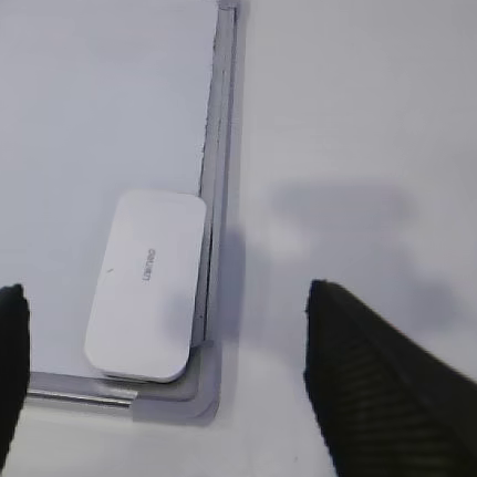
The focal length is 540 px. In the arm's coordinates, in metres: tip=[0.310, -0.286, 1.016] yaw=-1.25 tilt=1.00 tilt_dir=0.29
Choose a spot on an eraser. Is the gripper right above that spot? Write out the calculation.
Eraser: pixel (147, 283)
Going straight down, the gripper lands at: (143, 463)
Gap right in the image ≈ 0.001 m
Gap up in the image ≈ 0.093 m
Image right, in the arm's axes = (cos(yaw), sin(yaw)) = (cos(-1.25), sin(-1.25)) = (0.315, -0.949)
Image up, in the arm's axes = (-sin(yaw), cos(yaw)) = (0.949, 0.315)
Move = gap right · image right + gap up · image up = 0.001 · (0.315, -0.949) + 0.093 · (0.949, 0.315) = (0.089, 0.028) m
New position = tip + move = (0.310, -0.286) + (0.089, 0.028) = (0.399, -0.258) m
Length of the move = √(0.089² + 0.028²) = 0.093 m
Lined up (within 0.02 m)? 0.093 ≥ 0.02, so no
